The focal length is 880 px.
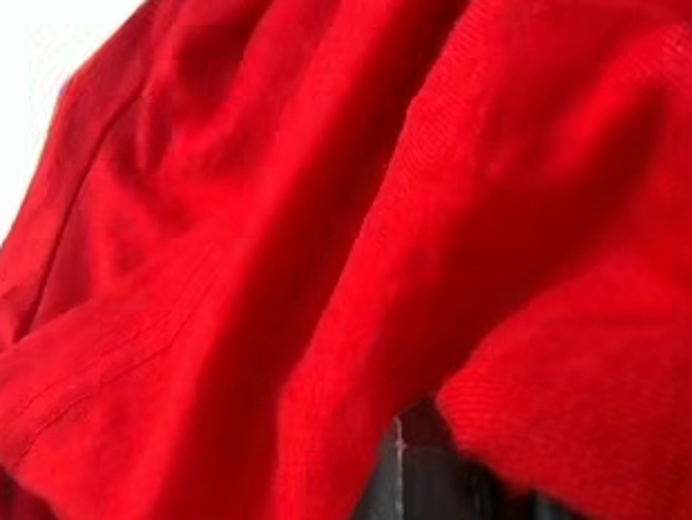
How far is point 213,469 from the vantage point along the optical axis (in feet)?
0.379

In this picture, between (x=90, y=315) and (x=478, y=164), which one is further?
(x=90, y=315)

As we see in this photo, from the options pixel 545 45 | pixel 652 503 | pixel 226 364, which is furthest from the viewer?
pixel 226 364

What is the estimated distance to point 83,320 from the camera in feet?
0.551

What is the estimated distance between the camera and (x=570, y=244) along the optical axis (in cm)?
8.1

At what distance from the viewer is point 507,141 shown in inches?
3.19

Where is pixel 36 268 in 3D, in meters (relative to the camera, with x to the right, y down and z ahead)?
(-0.075, 0.002, 0.217)

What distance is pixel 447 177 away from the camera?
0.276 ft

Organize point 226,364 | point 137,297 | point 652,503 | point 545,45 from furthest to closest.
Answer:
point 137,297
point 226,364
point 545,45
point 652,503

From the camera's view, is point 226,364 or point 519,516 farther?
point 226,364

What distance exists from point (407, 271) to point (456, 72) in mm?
20

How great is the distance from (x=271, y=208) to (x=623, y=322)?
59 mm

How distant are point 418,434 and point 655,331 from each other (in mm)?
22

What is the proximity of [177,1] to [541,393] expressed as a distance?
0.540 feet

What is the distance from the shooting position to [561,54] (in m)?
0.081

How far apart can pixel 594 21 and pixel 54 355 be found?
11.8cm

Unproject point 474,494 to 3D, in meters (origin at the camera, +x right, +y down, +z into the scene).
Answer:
(0.010, 0.018, 0.066)

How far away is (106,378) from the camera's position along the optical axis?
0.147 metres

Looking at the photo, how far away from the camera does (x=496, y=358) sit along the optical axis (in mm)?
75

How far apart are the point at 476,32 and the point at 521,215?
0.064 feet

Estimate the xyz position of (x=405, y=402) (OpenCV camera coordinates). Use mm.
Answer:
(6, 15, 91)

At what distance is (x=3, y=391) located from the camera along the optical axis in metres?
0.164

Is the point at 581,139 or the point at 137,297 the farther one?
the point at 137,297
